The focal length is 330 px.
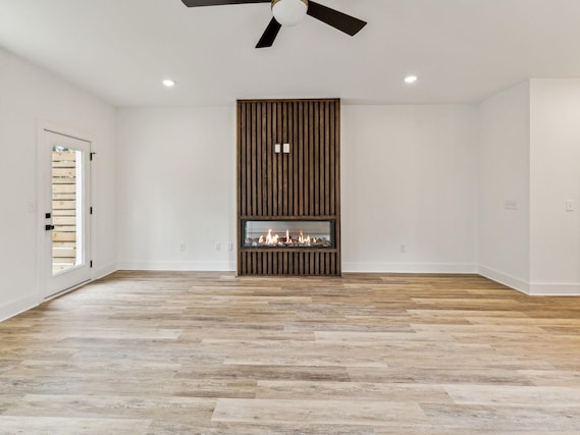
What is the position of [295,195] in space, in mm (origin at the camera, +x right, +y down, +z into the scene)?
(76, -355, 5214)

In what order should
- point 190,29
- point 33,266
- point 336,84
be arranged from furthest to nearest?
point 336,84, point 33,266, point 190,29

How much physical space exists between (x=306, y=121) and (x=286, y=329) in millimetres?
3351

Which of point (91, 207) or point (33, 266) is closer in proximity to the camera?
point (33, 266)

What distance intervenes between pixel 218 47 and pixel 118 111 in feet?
10.3

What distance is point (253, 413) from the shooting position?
5.96 ft

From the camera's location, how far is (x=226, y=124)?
18.1 feet

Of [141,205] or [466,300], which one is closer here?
[466,300]

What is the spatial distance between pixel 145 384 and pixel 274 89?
13.0 ft

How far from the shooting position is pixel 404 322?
3.25m

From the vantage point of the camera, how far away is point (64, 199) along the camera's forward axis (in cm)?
422

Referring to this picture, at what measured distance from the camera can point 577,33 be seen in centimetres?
316

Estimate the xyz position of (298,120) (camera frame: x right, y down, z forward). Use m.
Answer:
(0.12, -1.53, 5.20)

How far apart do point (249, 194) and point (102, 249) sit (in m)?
2.49

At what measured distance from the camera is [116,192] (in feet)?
18.1

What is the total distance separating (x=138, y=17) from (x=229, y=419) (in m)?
3.10

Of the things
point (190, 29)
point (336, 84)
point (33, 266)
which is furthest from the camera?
point (336, 84)

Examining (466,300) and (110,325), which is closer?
(110,325)

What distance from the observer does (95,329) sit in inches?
117

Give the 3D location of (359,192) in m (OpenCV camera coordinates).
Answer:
(1.15, -0.42, 5.52)

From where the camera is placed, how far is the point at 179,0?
2.51 m

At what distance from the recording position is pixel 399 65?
3.86 meters

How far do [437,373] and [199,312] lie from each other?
2308 mm
